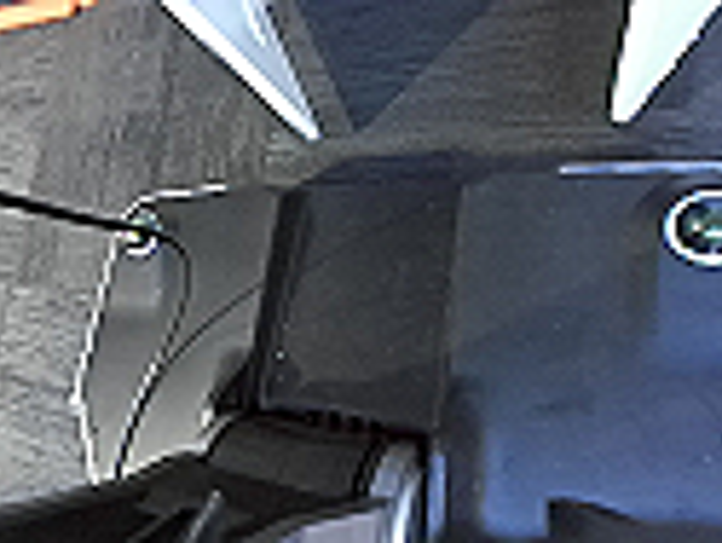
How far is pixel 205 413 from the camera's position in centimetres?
45.0

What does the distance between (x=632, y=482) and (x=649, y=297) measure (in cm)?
13.4

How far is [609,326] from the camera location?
409mm

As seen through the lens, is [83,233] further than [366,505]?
Yes

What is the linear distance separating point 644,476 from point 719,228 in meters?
0.182

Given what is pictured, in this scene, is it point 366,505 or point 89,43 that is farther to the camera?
point 89,43

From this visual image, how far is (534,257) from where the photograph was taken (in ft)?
1.456

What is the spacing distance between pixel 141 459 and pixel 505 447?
362 millimetres

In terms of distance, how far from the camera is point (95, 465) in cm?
52.7

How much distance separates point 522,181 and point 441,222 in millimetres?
89

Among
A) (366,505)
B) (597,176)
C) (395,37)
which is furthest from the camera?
(395,37)

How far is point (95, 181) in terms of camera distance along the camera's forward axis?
100.1cm

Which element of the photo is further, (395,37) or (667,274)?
(395,37)

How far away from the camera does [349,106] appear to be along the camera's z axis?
32.99 inches

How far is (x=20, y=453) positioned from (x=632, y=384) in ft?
3.563

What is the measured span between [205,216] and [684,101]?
60.9 centimetres

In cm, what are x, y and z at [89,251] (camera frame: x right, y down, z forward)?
(-55.3, -4.2, 97.2)

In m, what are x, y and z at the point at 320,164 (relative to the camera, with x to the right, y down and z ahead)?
(-0.068, -0.177, 0.839)

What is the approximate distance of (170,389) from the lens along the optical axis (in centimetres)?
52.0

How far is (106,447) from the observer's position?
1.728 ft

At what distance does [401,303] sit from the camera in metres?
0.502

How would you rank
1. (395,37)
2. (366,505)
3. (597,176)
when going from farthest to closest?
(395,37), (597,176), (366,505)

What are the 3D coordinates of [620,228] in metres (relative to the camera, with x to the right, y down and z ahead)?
(0.203, -0.034, 0.427)
